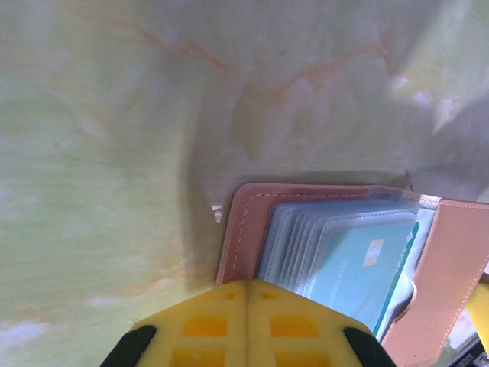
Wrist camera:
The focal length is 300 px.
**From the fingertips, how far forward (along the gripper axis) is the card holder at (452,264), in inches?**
1.9 inches

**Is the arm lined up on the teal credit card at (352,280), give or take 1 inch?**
no

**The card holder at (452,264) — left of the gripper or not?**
no

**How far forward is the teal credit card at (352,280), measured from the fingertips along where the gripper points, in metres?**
0.007 metres

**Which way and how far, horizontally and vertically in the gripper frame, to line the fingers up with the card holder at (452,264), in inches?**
right: 4.2 inches / down: 1.6 inches

